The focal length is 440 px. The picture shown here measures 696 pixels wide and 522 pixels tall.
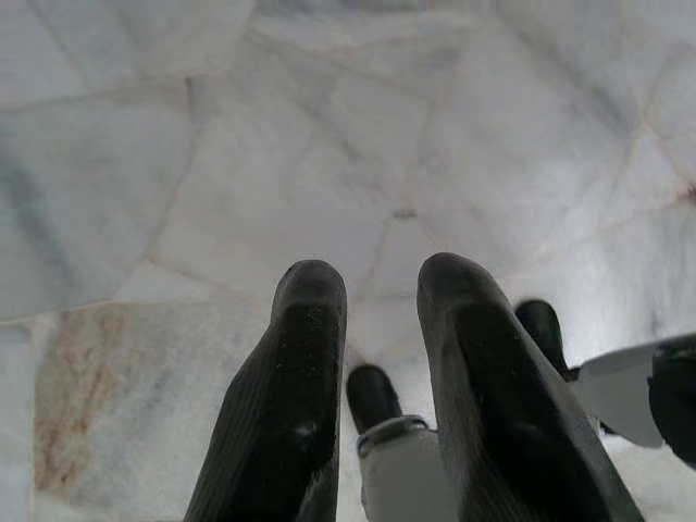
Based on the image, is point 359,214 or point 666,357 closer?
point 666,357

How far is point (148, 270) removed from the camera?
0.657 meters

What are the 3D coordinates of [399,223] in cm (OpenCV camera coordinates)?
(7.2, -5.2, 66.7)

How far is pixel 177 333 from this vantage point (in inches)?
25.70

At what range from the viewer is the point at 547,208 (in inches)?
26.65

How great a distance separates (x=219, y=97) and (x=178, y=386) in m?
0.443

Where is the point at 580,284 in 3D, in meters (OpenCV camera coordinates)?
(0.351, 0.041, 0.673)

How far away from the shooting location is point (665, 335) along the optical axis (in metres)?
0.673

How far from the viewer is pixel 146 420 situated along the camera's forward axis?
0.646 m

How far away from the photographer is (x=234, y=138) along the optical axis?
67.1cm

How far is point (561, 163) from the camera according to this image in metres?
0.681

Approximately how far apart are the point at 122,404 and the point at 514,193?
0.672 metres

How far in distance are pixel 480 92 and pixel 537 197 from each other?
0.608 feet

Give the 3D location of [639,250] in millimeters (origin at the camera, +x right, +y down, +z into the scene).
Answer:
(449, -11, 680)

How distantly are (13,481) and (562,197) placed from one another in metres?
0.926

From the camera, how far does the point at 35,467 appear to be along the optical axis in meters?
0.642

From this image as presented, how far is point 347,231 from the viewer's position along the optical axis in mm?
665

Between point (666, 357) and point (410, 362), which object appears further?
point (410, 362)

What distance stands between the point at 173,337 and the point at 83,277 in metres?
0.164

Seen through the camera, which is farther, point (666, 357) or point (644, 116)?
point (644, 116)

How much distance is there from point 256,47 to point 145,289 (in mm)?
409
